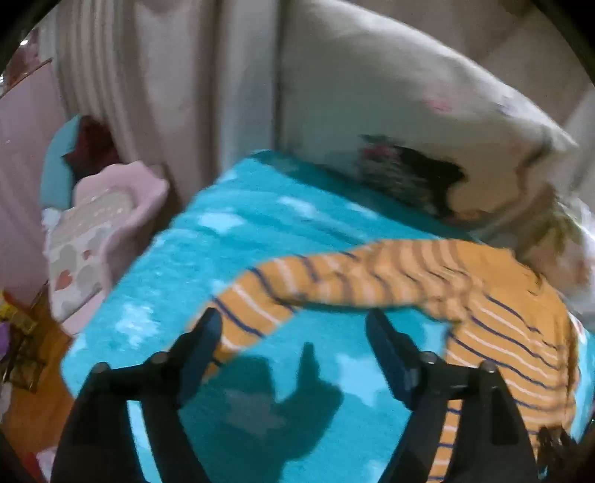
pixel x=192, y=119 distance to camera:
42 cm
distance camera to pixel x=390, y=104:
26 cm
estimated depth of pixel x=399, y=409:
15 cm
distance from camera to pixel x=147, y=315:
18 cm
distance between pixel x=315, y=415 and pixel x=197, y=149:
56 cm
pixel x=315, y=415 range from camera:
15 cm
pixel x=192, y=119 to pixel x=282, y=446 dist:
58 cm
